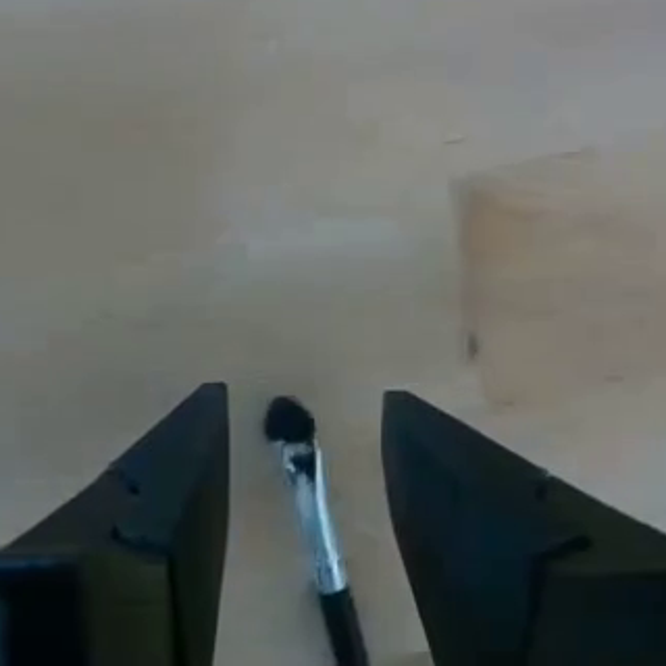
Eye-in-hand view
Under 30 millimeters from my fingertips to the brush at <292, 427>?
yes
